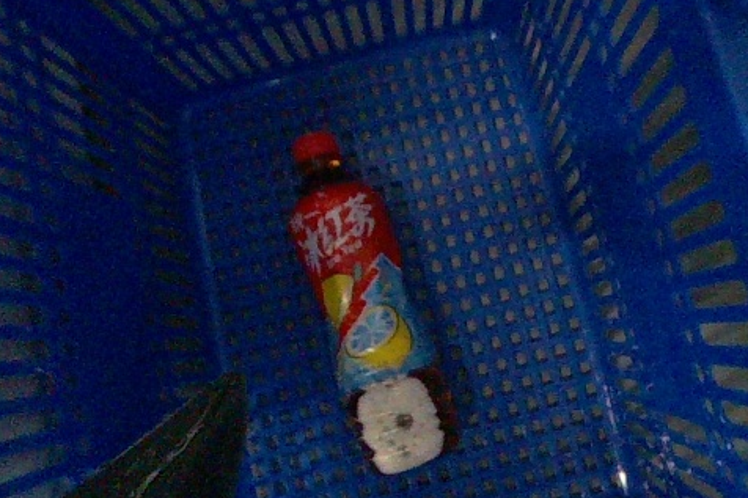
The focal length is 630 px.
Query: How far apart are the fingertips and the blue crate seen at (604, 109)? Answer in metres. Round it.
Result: Approximately 0.25 metres.
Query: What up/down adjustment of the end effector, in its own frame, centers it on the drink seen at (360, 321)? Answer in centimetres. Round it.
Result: The gripper should go 15 centimetres down.
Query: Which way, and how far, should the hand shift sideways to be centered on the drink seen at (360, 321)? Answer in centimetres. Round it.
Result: From here, 6 centimetres left.
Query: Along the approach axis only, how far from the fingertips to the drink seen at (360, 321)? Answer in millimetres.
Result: 226 millimetres along the approach axis.
